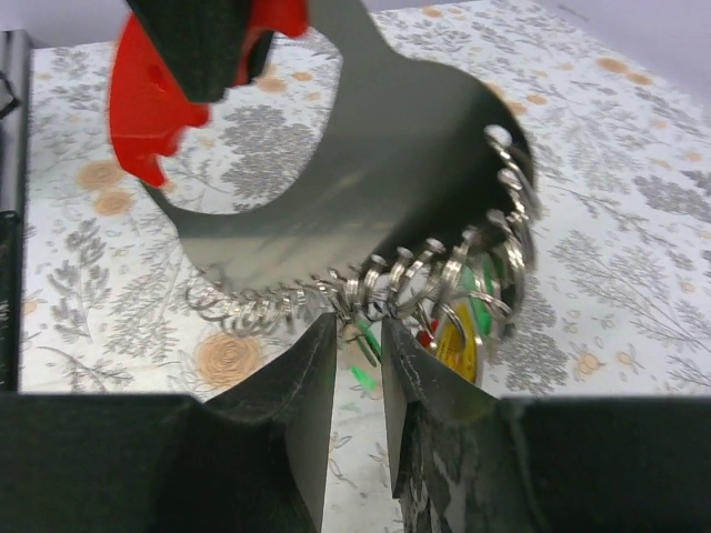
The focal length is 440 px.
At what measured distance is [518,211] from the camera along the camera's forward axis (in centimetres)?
8.4

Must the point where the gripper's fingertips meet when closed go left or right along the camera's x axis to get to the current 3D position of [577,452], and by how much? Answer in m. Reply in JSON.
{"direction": "right", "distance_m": 0.017}

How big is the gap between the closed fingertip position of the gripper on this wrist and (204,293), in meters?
0.174

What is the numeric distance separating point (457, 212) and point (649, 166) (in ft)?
1.390

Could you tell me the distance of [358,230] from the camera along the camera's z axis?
11.6 cm

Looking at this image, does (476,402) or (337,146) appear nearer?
(476,402)

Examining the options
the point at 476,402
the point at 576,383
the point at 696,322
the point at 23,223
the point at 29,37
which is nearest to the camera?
the point at 476,402

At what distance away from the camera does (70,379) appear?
24.8cm

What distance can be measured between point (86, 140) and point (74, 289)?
175 mm

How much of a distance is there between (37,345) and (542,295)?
0.329m

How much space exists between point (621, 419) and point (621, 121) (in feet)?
1.758

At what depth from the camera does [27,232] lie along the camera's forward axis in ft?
1.036

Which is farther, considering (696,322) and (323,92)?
(323,92)

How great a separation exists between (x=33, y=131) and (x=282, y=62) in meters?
0.263

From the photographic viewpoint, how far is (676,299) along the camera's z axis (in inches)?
12.33

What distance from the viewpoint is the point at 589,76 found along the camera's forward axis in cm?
53.1

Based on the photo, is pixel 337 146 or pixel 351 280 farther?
pixel 351 280

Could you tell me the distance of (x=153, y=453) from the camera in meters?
0.032

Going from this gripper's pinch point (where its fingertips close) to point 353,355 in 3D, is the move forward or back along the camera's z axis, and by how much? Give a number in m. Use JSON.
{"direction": "forward", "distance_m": 0.119}

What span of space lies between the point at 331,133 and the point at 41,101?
0.468 m

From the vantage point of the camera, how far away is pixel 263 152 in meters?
0.392

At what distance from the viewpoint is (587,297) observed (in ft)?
1.015

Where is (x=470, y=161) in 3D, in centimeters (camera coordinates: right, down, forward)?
(2.2, -2.2, 8.5)

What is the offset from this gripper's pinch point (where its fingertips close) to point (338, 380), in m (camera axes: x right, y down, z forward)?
(-0.012, 0.046, 0.109)

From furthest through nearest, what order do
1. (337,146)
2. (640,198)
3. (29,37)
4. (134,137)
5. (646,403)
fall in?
(29,37) > (640,198) > (134,137) > (337,146) > (646,403)

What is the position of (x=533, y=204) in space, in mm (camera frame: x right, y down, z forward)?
(33, -13, 83)

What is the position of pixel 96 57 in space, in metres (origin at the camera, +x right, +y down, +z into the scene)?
(-0.298, -0.243, 0.486)
